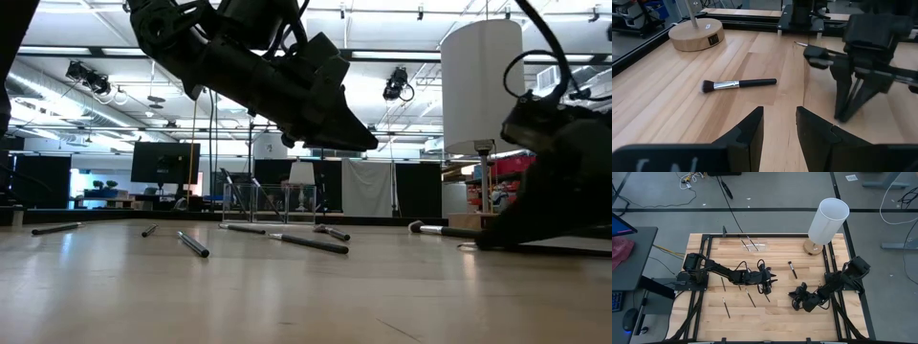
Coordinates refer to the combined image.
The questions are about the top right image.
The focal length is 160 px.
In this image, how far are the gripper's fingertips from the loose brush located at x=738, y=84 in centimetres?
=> 18.0
